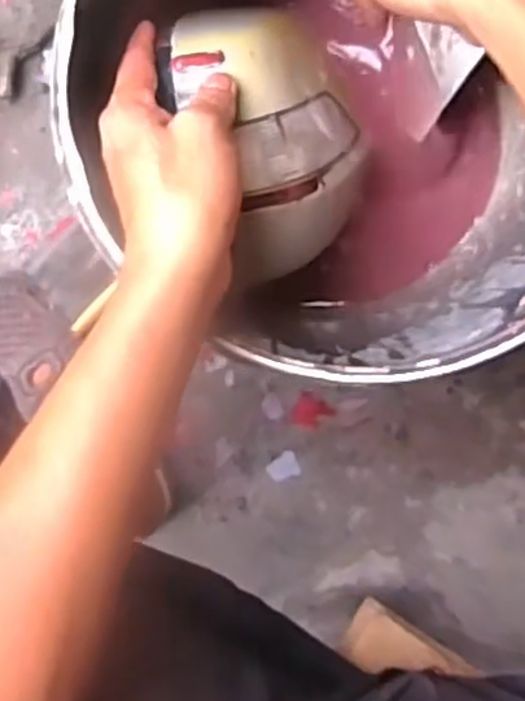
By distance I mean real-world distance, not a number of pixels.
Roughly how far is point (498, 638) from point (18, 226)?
0.57 metres

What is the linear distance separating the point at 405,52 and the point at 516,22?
0.13 metres

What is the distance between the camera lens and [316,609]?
0.83 m

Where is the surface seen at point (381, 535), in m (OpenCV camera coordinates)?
(0.103, 0.159, 0.822)

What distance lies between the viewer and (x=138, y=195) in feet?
1.17

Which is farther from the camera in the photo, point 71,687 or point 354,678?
point 354,678

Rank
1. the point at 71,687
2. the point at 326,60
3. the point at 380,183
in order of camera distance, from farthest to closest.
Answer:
the point at 380,183 > the point at 326,60 > the point at 71,687

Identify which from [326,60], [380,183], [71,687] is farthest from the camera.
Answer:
[380,183]

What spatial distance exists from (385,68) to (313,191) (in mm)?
130

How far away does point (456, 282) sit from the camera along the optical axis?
527 millimetres

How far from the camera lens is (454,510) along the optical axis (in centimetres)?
82.2

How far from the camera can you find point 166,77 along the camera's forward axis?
1.356 feet

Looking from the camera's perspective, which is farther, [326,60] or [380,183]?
[380,183]

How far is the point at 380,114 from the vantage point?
0.53 metres

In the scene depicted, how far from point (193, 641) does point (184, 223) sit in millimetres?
231

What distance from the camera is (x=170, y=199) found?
349 mm

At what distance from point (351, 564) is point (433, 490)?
10.2cm

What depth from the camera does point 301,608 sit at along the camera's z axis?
2.715ft

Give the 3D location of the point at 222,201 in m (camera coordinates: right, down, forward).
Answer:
(-0.018, -0.067, 0.353)

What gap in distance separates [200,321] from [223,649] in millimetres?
202

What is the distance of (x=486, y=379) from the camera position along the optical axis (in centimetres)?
79.3

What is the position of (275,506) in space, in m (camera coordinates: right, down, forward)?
(0.006, 0.137, 0.808)
